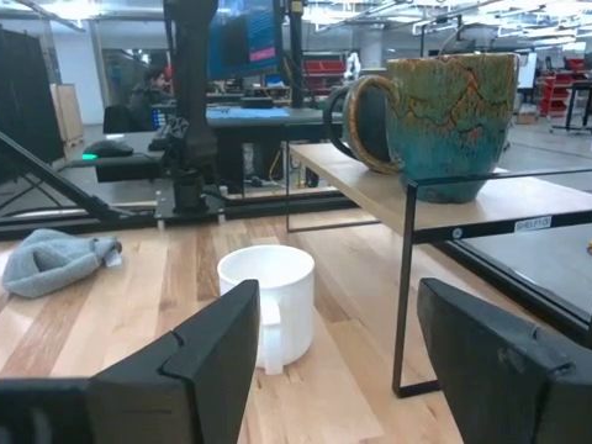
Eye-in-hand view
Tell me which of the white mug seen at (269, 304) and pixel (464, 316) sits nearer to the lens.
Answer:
pixel (464, 316)
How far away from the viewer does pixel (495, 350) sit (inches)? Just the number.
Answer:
2.7
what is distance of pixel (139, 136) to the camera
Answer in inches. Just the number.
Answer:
53.4
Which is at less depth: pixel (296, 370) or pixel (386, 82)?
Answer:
pixel (386, 82)
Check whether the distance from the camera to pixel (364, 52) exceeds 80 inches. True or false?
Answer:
True
